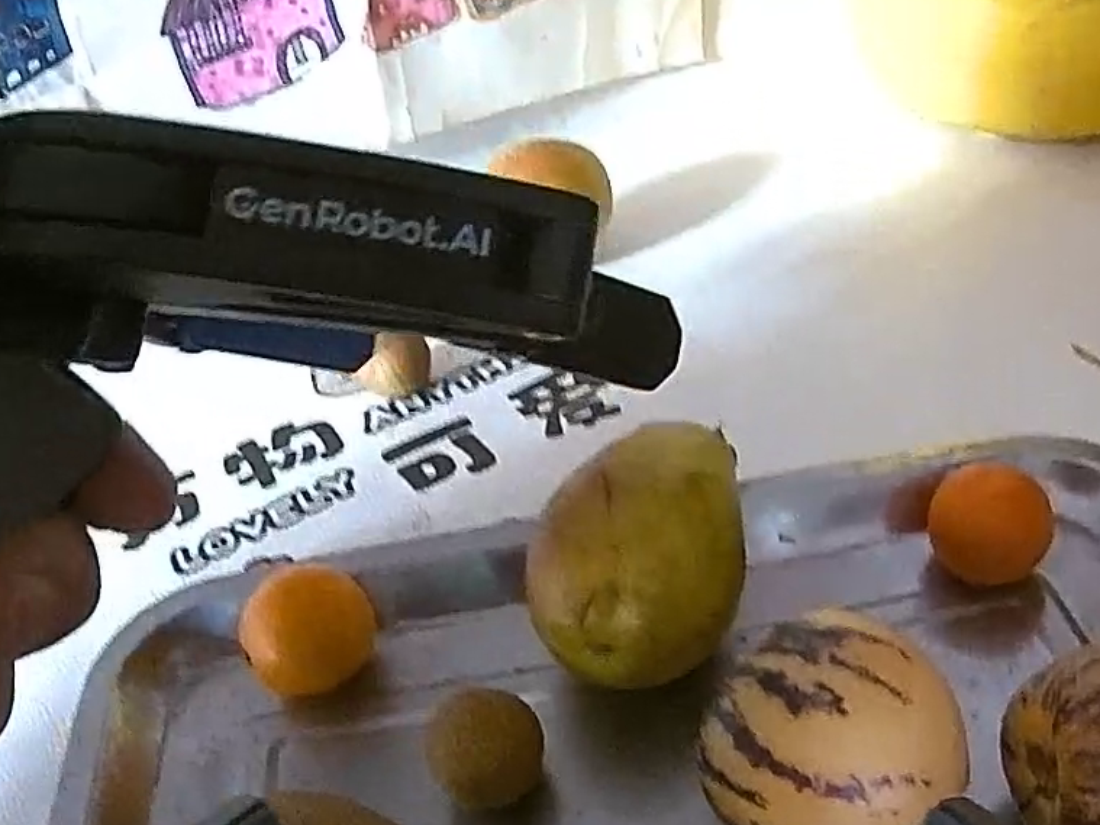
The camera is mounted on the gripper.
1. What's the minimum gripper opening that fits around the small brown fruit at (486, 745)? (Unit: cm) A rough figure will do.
I'd say 3 cm.
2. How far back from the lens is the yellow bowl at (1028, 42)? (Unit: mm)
The yellow bowl at (1028, 42) sits about 425 mm away.
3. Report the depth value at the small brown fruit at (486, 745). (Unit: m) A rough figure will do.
I'd say 0.24 m.
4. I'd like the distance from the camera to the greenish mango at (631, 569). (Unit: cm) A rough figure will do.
About 24 cm.
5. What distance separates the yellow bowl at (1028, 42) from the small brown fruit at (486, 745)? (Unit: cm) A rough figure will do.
40 cm or so.
